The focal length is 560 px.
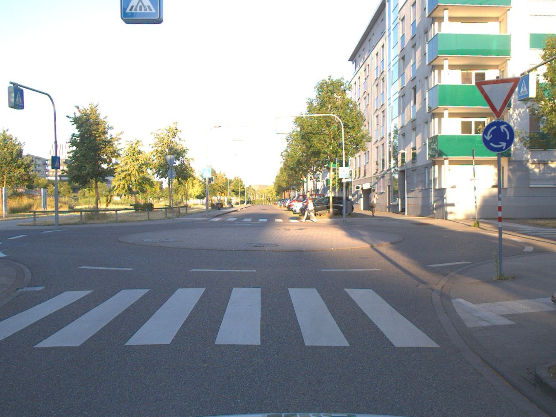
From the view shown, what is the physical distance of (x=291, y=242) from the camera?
19375 millimetres

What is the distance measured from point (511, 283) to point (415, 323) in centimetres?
388

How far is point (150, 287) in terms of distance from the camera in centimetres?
1039

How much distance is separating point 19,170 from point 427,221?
35.0m

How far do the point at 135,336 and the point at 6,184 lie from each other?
4643 cm

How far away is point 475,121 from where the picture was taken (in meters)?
35.0

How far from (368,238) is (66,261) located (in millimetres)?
10796

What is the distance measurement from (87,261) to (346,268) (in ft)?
22.1

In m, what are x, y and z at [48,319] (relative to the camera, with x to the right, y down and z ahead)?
(-3.18, 1.47, 7.80)

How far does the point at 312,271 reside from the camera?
41.1 ft

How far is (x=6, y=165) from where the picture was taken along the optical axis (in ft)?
156

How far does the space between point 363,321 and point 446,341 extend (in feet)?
4.36

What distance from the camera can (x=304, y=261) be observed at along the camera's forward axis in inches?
570

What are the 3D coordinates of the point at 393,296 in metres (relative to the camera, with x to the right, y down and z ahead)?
(1.96, 1.42, 9.55)

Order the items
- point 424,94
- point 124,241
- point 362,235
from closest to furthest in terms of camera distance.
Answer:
1. point 124,241
2. point 362,235
3. point 424,94

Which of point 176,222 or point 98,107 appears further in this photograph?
point 98,107

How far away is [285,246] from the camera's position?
17.7 meters

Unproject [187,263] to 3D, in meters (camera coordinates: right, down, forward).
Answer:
(-2.28, 1.30, 14.10)

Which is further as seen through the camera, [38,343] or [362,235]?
[362,235]

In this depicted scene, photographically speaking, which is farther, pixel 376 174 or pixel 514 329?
pixel 376 174

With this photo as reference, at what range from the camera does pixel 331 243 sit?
62.2ft

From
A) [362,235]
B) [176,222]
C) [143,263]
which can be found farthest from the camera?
[176,222]

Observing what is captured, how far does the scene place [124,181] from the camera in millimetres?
52138
